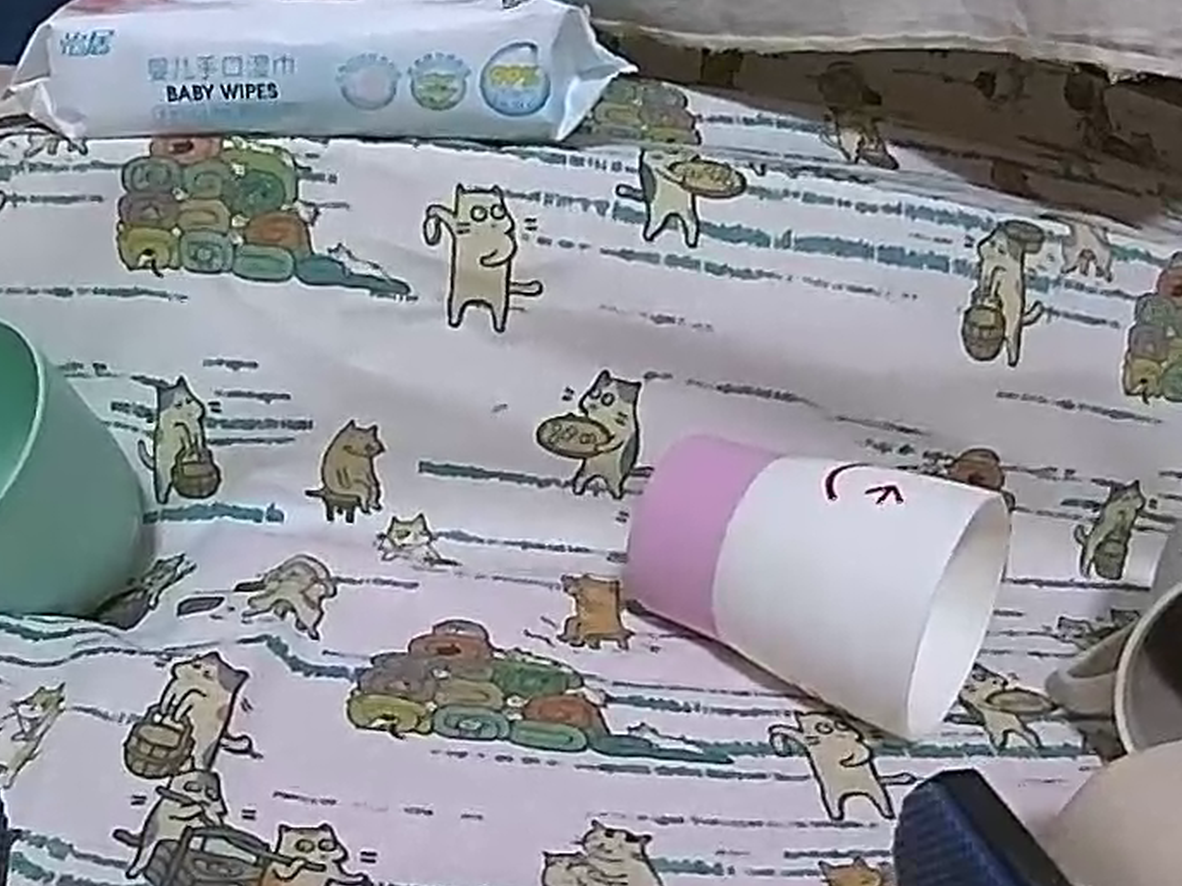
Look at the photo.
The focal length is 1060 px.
the pink-and-white cup located at (855, 578) width (real) = 0.07m
